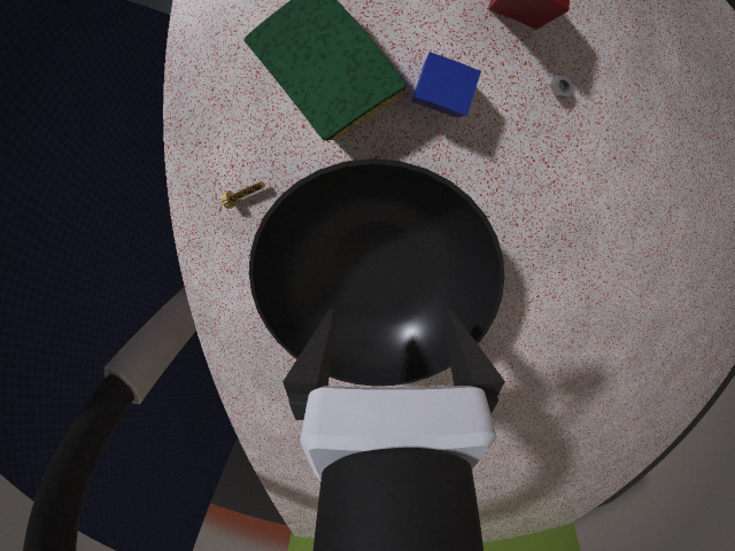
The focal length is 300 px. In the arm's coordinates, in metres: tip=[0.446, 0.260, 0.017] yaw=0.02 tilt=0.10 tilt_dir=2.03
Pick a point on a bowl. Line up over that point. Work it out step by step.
Bowl: at (376, 268)
Spot straight below the gripper: (391, 267)
Gap right in the picture ≈ -0.013 m
Gap up in the picture ≈ -0.001 m
Picture right, in the arm's axes = (cos(yaw), sin(yaw)) = (cos(0.02), sin(0.02)) = (1.000, 0.020)
Picture up, in the arm's axes = (-sin(yaw), cos(yaw)) = (-0.020, 1.000)
Move = gap right × picture right + gap up × picture up = -0.013 × (1.000, 0.020) + (-0.001) × (-0.020, 1.000) = (-0.013, -0.001) m
Goal = tip + move = (0.446, 0.260) + (-0.013, -0.001) = (0.433, 0.259) m
Distance to move = √((-0.013)² + (-0.001)²) = 0.013 m
Already lined up (within 0.02 m)? 0.013 < 0.02, so yes
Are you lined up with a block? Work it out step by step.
Block: at (446, 85)
Spot straight below the gripper: (391, 267)
Gap right in the picture ≈ 0.031 m
Gap up in the picture ≈ 0.136 m
Picture right, in the arm's axes = (cos(yaw), sin(yaw)) = (cos(0.02), sin(0.02)) = (1.000, 0.020)
Picture up, in the arm's axes = (-sin(yaw), cos(yaw)) = (-0.020, 1.000)
Move = gap right × picture right + gap up × picture up = 0.031 × (1.000, 0.020) + 0.136 × (-0.020, 1.000) = (0.028, 0.137) m
Goal = tip + move = (0.446, 0.260) + (0.028, 0.137) = (0.474, 0.397) m
Distance to move = √(0.028² + 0.137²) = 0.140 m
Lined up (within 0.02 m)? 0.140 ≥ 0.02, so no
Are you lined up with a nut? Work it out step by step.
Nut: at (566, 85)
Spot straight below the gripper: (391, 267)
Gap right in the picture ≈ 0.132 m
Gap up in the picture ≈ 0.159 m
Picture right, in the arm's axes = (cos(yaw), sin(yaw)) = (cos(0.02), sin(0.02)) = (1.000, 0.020)
Picture up, in the arm's axes = (-sin(yaw), cos(yaw)) = (-0.020, 1.000)
Move = gap right × picture right + gap up × picture up = 0.132 × (1.000, 0.020) + 0.159 × (-0.020, 1.000) = (0.129, 0.162) m
Goal = tip + move = (0.446, 0.260) + (0.129, 0.162) = (0.575, 0.422) m
Distance to move = √(0.129² + 0.162²) = 0.207 m
Lined up (within 0.02 m)? 0.207 ≥ 0.02, so no
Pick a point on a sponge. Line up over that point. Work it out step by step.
Sponge: at (325, 64)
Spot straight below the gripper: (391, 267)
Gap right in the picture ≈ -0.043 m
Gap up in the picture ≈ 0.149 m
Picture right, in the arm's axes = (cos(yaw), sin(yaw)) = (cos(0.02), sin(0.02)) = (1.000, 0.020)
Picture up, in the arm's axes = (-sin(yaw), cos(yaw)) = (-0.020, 1.000)
Move = gap right × picture right + gap up × picture up = -0.043 × (1.000, 0.020) + 0.149 × (-0.020, 1.000) = (-0.046, 0.148) m
Goal = tip + move = (0.446, 0.260) + (-0.046, 0.148) = (0.400, 0.408) m
Distance to move = √((-0.046)² + 0.148²) = 0.155 m
Already lined up (within 0.02 m)? 0.155 ≥ 0.02, so no
